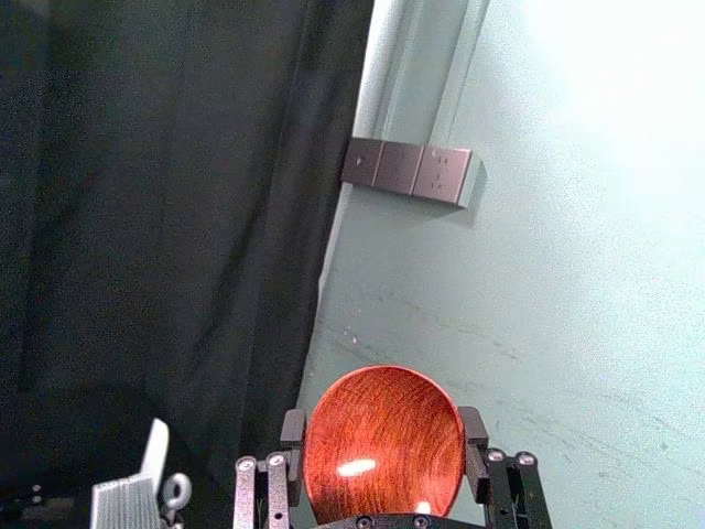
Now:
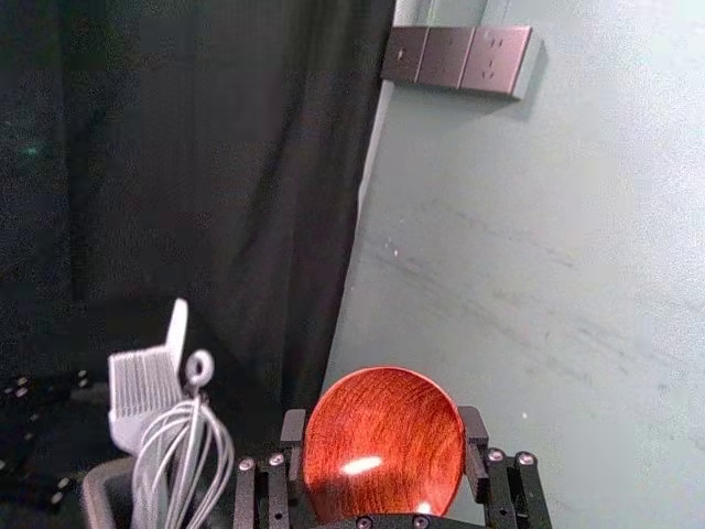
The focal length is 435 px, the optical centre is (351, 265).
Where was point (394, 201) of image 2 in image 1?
[353, 291]
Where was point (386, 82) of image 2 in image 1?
[345, 183]
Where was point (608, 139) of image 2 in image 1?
[541, 247]
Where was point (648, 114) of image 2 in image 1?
[571, 228]
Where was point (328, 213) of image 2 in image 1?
[289, 301]
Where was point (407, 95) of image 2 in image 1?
[364, 196]
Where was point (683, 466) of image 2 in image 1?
out of view
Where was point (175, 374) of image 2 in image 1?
[156, 501]
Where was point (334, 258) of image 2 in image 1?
[294, 345]
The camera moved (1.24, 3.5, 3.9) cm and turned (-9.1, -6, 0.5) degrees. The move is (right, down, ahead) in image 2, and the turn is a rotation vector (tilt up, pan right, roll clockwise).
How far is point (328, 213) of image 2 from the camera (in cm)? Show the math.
Same point in image 1: (289, 301)
Lens distortion: small
With the camera's turn undone = (289, 301) rotated by (9.1, 6, -0.5) degrees = (335, 232)
Parallax in y = 232 - 213 = 19 px
Pixels from centre = 232 - 265 = -33 px
Depth = (focal length * move down - pixels from centre * move ahead) / parallax = (435 * 3.5 - (-33) * 3.9) / 19 = (1522.5 - (-128.7)) / 19 = 1651.2 / 19 = 86.9 cm
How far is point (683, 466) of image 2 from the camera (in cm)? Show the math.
Same point in image 1: out of view, so can't triangulate
Estimated depth ~ 51.1 cm
